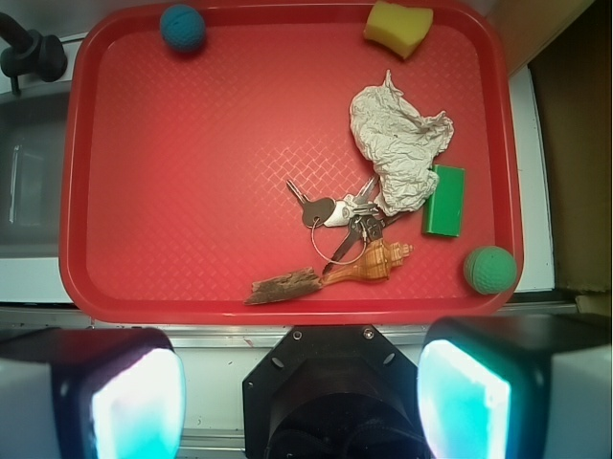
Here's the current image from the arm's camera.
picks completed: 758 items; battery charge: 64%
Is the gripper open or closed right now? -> It is open.
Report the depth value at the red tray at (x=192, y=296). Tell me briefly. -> Roughly 11.8 in.
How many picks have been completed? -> 758 items
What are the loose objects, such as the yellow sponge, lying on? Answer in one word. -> Tray
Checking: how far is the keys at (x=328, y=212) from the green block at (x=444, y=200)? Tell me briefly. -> My estimate is 4.3 in.
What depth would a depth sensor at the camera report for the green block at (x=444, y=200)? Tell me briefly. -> Around 11.4 in.
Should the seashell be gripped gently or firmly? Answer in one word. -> Gently
